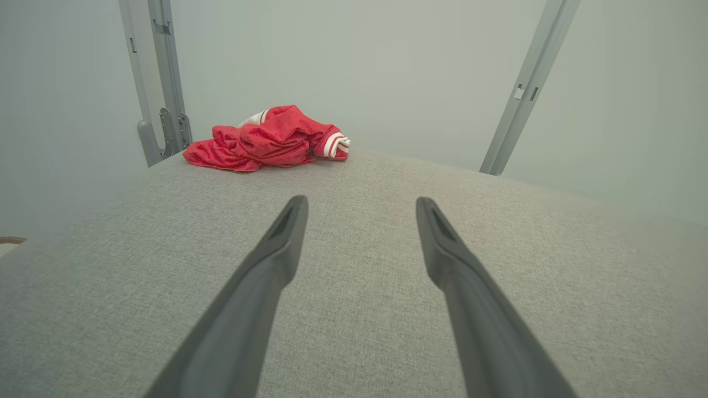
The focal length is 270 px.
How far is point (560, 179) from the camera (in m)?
0.80
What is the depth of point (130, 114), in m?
0.71
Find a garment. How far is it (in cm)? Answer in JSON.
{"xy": [279, 140], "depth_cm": 35.3}
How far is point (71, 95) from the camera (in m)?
0.55
